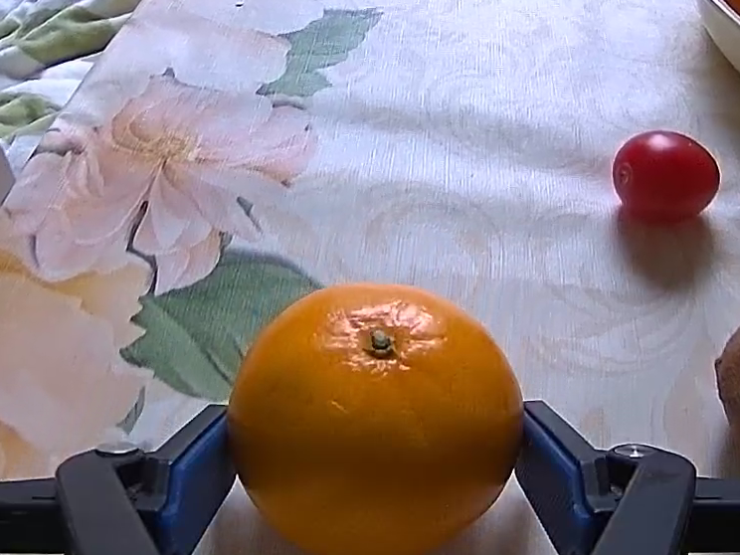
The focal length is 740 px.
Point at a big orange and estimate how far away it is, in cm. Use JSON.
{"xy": [373, 411], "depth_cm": 11.8}
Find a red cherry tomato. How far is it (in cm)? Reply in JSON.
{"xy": [665, 178], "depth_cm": 20.1}
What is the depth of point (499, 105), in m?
0.250
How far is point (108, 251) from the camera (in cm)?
20.4
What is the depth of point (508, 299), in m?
0.195
